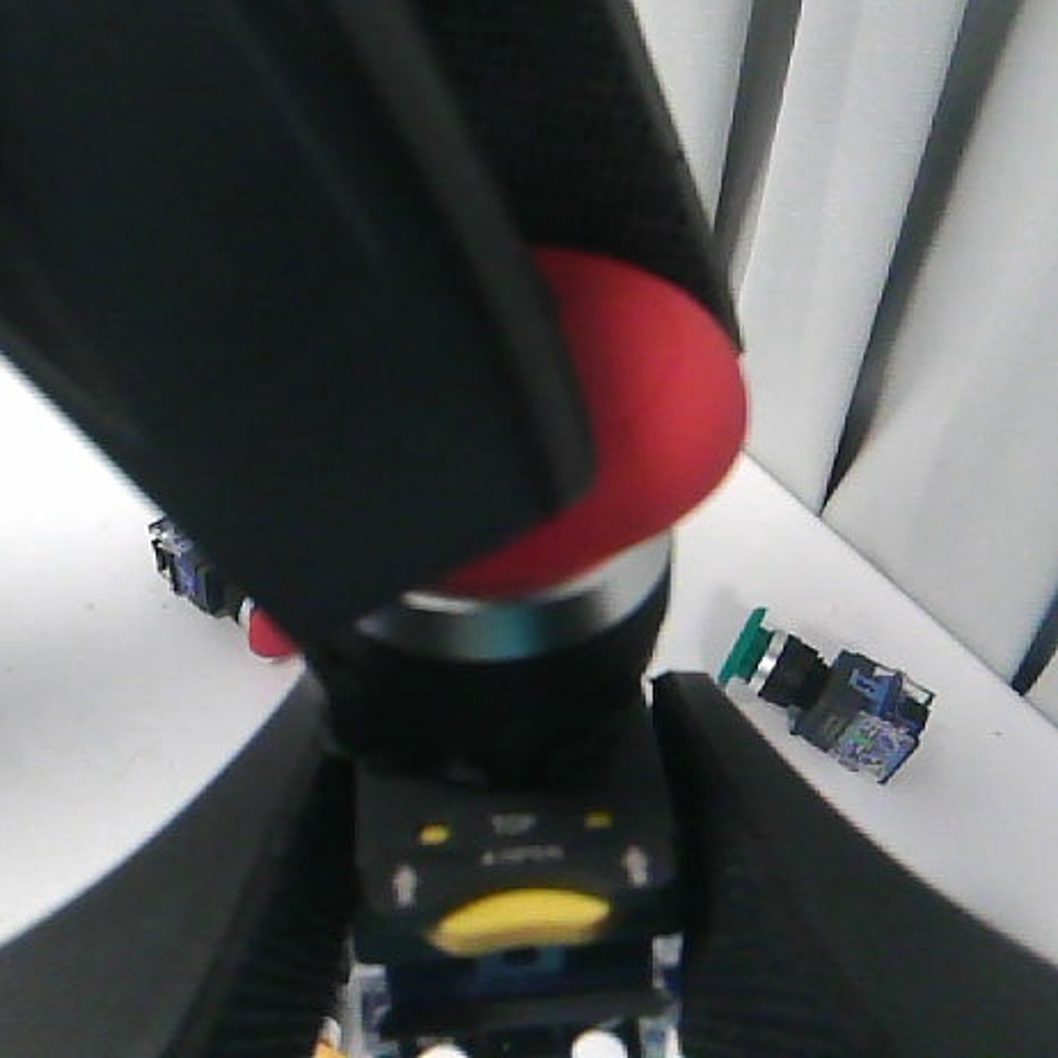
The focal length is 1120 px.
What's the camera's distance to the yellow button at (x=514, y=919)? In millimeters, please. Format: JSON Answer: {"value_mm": 85}
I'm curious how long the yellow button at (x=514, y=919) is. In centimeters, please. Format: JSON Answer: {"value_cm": 1.1}
